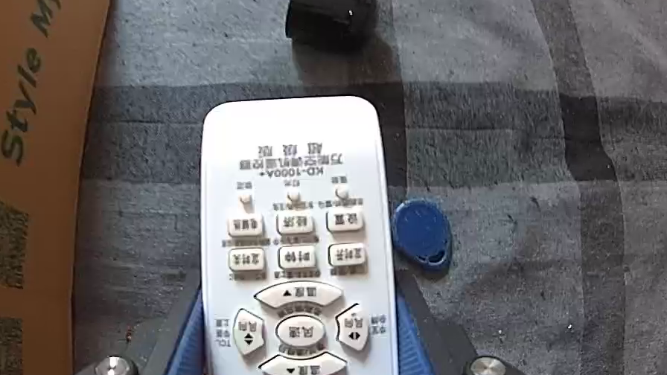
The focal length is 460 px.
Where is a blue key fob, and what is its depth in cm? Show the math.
Position in the image: (423, 235)
Opposite edges: (422, 198), (422, 272)
Size in the image = 272 - 198 = 74 px
Actual size ≈ 3.3 cm
Depth = focal length × actual size / size in the image = 460 × 3.3 / 74 = 20.5 cm
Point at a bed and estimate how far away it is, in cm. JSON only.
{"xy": [571, 19], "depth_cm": 23.3}
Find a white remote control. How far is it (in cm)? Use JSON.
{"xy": [298, 316], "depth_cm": 10.1}
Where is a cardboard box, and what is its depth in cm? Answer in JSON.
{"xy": [12, 123], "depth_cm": 15.7}
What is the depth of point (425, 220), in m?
0.196
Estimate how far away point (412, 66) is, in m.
0.226
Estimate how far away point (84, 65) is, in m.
0.220
